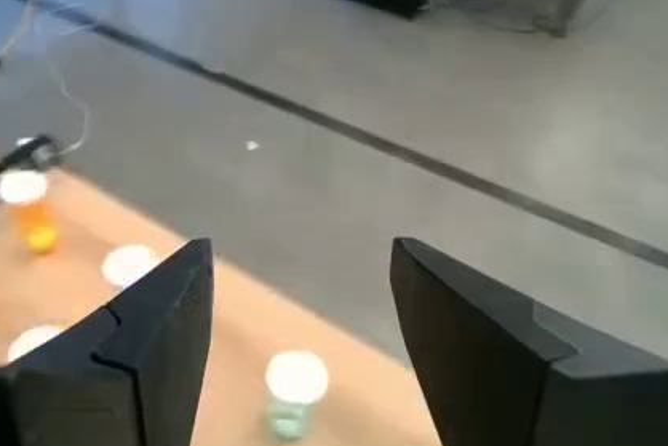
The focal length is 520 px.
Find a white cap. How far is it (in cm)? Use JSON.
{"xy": [294, 374], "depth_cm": 25.2}
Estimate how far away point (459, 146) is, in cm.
195.8
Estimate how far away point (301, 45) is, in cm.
236.7
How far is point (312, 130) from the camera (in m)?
1.97
